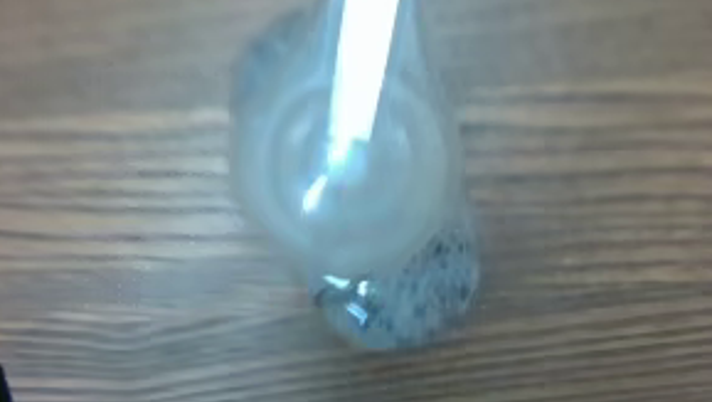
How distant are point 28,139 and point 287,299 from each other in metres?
0.107

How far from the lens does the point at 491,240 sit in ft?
0.918

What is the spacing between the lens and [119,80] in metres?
0.283

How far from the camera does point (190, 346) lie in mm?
283

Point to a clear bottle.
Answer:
[351, 181]

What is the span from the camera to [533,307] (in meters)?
0.280

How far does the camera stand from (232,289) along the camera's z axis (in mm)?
282

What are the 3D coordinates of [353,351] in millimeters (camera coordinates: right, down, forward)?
(-1, 51, 282)

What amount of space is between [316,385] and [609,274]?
0.355 feet

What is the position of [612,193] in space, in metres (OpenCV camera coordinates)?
(0.090, -0.003, 0.279)

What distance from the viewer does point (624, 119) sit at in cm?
27.9

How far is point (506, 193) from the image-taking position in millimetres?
280

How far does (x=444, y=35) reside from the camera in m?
0.280

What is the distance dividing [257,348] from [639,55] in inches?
6.65
